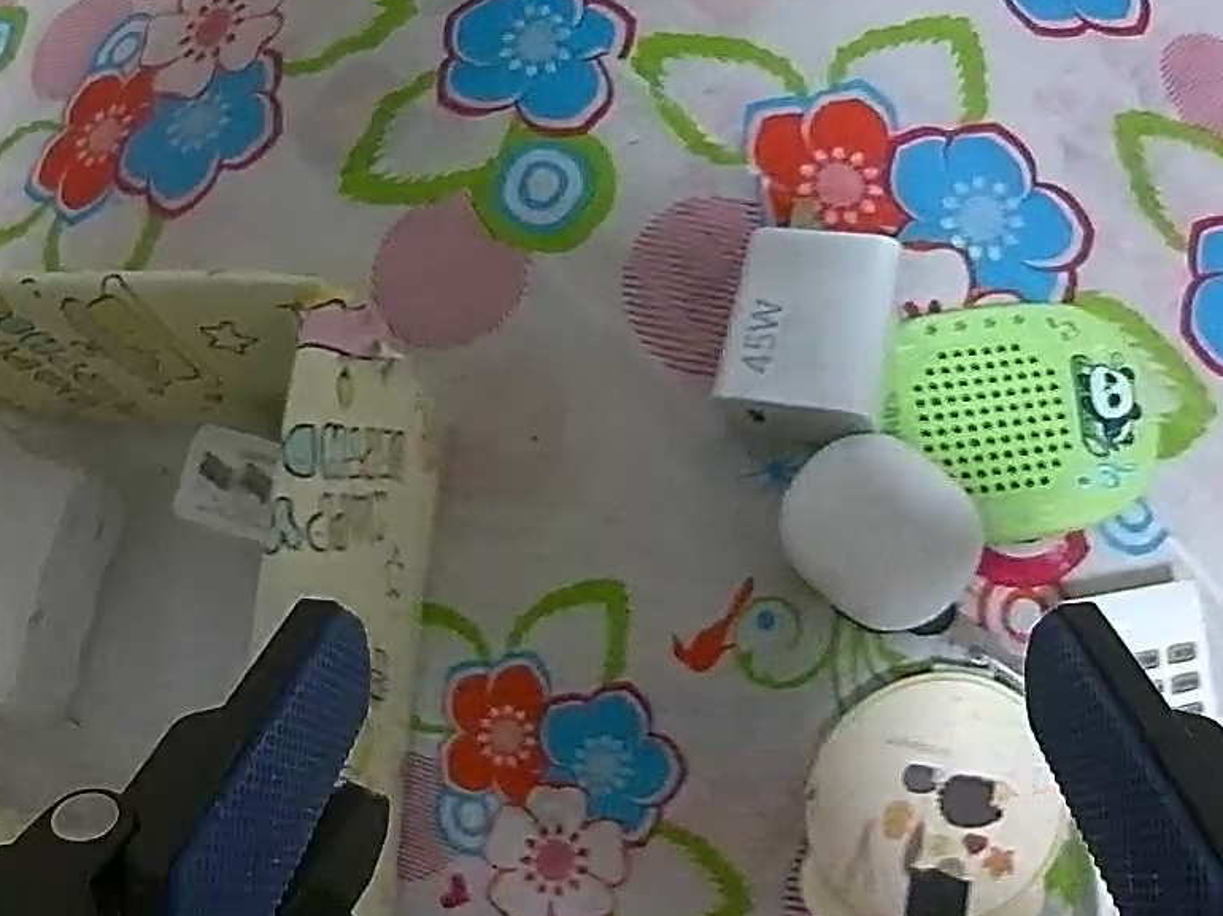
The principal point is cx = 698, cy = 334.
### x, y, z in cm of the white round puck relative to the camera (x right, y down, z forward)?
(4.9, 4.7, 25.3)

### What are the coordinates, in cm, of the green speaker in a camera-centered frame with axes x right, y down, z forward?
(10.4, 1.4, 28.5)

